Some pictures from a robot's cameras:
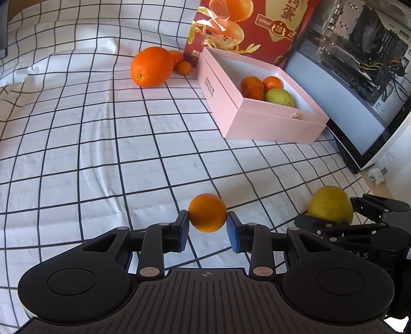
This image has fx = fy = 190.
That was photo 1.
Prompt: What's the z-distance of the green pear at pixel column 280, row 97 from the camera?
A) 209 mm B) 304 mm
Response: B

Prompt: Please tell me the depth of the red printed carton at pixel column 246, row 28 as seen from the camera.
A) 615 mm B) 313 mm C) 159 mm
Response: B

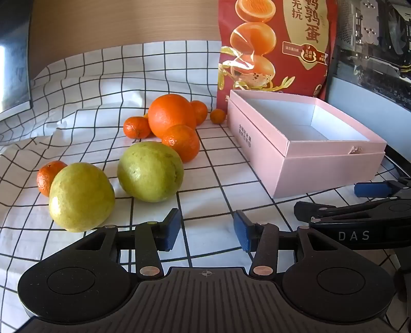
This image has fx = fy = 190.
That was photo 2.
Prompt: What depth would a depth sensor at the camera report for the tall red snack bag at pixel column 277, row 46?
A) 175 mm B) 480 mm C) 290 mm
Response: C

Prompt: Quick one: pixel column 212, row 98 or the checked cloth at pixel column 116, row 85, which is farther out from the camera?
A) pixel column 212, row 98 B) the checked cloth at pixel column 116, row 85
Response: A

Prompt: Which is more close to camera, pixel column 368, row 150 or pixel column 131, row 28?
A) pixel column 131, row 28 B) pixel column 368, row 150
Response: B

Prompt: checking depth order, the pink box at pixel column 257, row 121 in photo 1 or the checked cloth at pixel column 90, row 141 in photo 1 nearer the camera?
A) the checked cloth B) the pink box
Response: A

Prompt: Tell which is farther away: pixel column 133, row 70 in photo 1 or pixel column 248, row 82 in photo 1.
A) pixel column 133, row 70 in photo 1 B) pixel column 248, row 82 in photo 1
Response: B

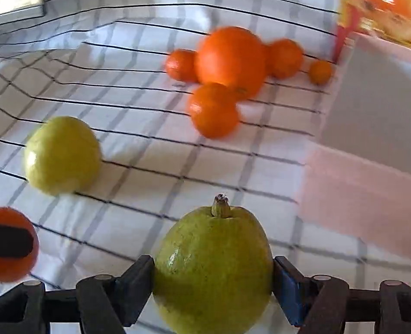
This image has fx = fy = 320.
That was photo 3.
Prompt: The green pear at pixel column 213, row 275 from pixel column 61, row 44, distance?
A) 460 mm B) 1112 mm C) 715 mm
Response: A

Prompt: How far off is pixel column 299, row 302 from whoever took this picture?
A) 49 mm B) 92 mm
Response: B

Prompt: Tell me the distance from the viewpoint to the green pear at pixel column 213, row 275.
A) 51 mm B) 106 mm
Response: B

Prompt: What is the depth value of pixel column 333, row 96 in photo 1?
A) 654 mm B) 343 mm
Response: B

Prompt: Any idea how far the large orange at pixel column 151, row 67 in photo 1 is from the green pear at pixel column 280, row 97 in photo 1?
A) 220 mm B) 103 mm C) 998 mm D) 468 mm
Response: A

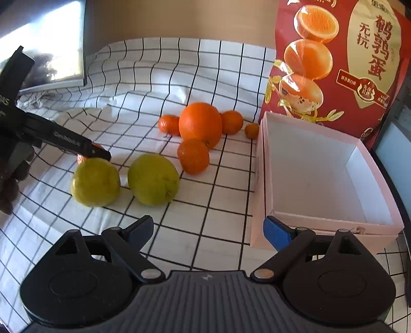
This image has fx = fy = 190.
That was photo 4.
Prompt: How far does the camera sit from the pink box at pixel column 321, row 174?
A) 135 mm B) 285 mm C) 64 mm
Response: B

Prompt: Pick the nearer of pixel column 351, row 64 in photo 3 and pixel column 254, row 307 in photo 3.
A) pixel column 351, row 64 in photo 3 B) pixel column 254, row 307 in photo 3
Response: B

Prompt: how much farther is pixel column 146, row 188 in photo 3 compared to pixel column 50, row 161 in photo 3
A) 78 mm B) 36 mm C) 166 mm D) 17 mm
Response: B

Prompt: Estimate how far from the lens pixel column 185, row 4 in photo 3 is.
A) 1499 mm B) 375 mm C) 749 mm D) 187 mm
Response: B

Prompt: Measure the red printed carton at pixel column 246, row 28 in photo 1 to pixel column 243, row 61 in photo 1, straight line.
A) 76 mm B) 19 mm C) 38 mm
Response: A

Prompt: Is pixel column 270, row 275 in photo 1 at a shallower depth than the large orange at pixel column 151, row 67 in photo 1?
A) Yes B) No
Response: A

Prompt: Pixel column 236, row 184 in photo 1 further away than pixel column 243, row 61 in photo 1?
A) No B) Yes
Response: A

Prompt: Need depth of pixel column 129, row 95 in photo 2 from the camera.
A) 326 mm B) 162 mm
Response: A

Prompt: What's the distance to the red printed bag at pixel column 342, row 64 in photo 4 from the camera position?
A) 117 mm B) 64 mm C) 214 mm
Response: C

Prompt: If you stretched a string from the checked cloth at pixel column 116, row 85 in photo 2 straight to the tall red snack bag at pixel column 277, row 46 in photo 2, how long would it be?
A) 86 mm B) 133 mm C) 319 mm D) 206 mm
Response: C

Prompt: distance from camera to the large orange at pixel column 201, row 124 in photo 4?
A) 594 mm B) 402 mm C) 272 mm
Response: C

